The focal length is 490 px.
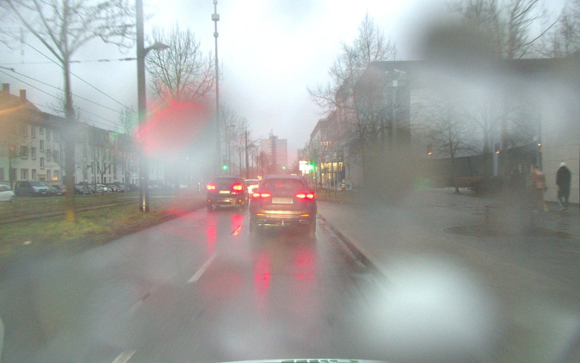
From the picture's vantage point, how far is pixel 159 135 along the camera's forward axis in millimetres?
65590

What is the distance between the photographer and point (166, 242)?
38.0ft

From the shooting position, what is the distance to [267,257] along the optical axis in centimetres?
1259

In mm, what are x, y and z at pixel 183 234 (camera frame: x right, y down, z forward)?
(-3078, 1484, 13521)

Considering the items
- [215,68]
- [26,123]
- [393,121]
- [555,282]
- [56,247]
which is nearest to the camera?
[555,282]

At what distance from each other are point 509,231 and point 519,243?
226 cm

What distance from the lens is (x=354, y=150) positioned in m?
32.2

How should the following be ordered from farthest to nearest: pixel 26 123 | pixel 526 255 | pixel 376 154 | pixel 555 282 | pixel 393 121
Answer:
pixel 26 123 → pixel 376 154 → pixel 393 121 → pixel 526 255 → pixel 555 282

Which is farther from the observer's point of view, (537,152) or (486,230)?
(537,152)

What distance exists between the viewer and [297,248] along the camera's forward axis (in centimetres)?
1262

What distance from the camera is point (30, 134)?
237 feet

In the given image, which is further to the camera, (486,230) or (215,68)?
(215,68)

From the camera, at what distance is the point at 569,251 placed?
361 inches

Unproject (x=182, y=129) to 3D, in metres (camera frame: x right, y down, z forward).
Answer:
(-6.06, -2.49, 26.28)

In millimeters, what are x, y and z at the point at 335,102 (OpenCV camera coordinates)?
(2592, -4568, 30889)

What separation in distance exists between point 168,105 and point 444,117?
667 inches

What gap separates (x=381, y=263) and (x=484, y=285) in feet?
7.58

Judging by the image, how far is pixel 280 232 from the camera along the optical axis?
1261cm

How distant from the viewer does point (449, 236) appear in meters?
12.2

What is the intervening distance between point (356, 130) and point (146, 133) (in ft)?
51.2

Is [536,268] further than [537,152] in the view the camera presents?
No

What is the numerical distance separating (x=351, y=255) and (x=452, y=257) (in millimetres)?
3855

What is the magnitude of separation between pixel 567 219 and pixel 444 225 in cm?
371
